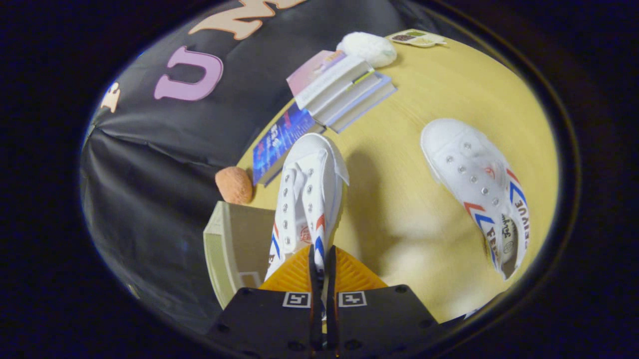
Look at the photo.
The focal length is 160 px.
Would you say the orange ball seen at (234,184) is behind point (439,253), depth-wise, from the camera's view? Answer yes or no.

yes

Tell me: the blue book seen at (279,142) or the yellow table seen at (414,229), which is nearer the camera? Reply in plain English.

Looking at the blue book seen at (279,142) and the yellow table seen at (414,229), the camera sits closer to the yellow table.

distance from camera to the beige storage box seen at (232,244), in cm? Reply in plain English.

The camera depth at the beige storage box seen at (232,244) is 16.5 cm.

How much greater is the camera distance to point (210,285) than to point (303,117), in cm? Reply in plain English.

The difference in camera distance, point (210,285) minus point (303,117), is 9.3 cm.

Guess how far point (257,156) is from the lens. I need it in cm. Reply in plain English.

The range from the camera to point (257,156) is 47.3 cm.

